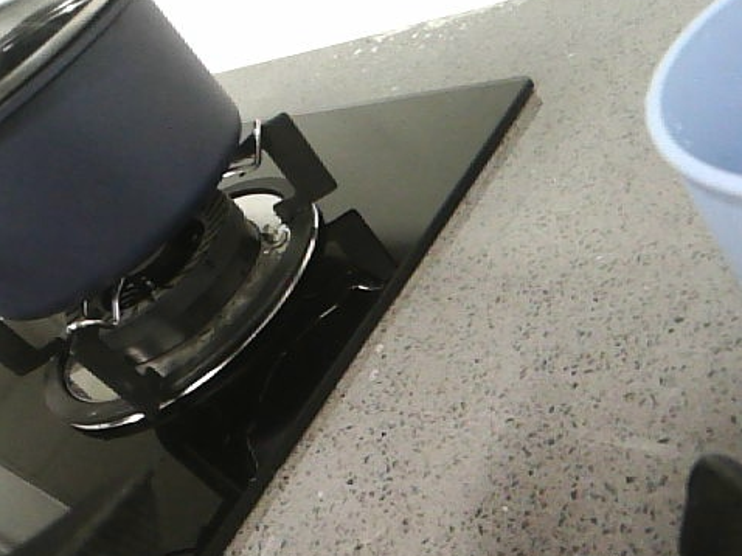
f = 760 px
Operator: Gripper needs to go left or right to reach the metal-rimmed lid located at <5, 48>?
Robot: For the metal-rimmed lid located at <5, 48>, it's left.
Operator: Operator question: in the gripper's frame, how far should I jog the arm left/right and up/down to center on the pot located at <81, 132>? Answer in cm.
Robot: Move the gripper 12.9 cm to the left and 3.2 cm up.
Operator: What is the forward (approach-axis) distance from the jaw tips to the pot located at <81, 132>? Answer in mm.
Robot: Around 200 mm to go.
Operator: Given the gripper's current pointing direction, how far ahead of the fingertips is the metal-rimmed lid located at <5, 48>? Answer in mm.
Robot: About 221 mm.
